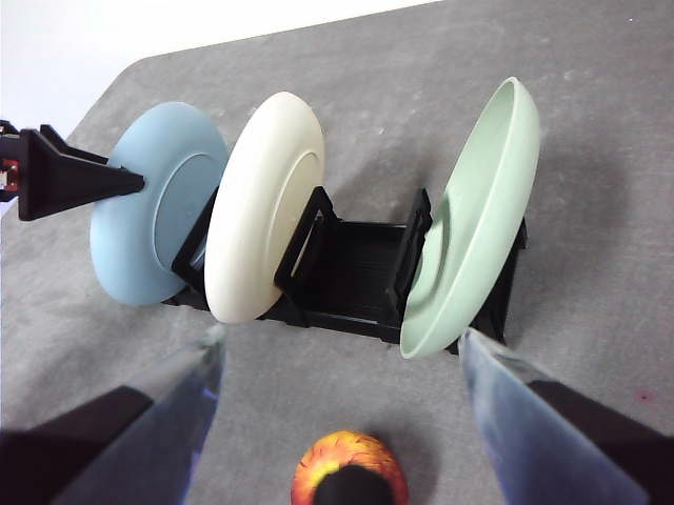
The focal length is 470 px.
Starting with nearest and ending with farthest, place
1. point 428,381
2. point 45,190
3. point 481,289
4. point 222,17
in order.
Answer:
1. point 481,289
2. point 45,190
3. point 428,381
4. point 222,17

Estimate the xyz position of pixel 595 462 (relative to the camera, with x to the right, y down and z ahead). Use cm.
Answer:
(4.1, 3.4, 7.7)

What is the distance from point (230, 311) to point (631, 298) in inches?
11.67

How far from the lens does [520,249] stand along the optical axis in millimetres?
409

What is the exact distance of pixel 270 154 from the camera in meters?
0.321

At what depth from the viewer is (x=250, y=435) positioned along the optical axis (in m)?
0.404

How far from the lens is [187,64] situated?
0.879m

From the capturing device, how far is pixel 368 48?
68.2 centimetres

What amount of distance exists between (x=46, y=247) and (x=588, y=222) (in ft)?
2.309

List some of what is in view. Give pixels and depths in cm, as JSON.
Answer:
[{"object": "apple", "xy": [345, 446], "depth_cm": 30.4}]

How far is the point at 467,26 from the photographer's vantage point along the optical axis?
0.622 meters

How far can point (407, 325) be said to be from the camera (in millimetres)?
375

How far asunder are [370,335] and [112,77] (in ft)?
3.118

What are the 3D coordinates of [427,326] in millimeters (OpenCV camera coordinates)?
(62, 57, 359)

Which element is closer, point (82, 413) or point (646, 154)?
point (82, 413)

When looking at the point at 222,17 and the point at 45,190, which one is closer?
the point at 45,190

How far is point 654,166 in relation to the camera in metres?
0.405

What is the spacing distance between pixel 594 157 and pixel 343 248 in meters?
0.247
